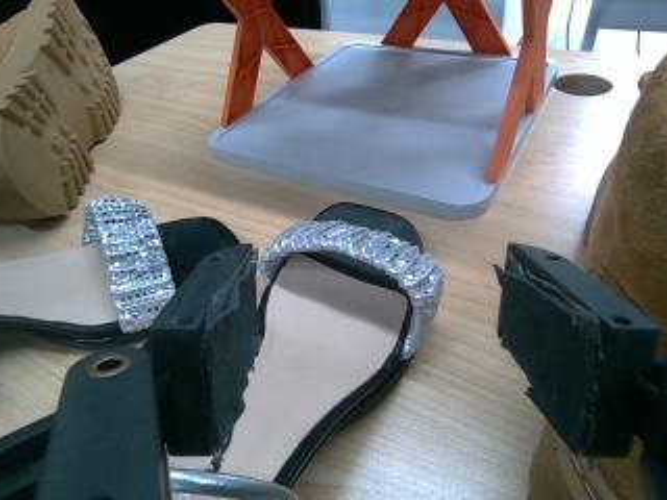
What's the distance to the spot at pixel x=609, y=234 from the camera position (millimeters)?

The camera is 126 millimeters from the spot at pixel x=609, y=234.

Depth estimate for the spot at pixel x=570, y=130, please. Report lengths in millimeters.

357 millimeters, roughly.

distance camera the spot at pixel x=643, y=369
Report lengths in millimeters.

It's about 70 millimeters away.

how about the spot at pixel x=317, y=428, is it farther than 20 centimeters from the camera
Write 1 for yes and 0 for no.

0

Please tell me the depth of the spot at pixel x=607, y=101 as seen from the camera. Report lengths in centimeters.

I'd say 38.5 centimeters.

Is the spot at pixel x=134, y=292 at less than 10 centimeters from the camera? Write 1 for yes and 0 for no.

0

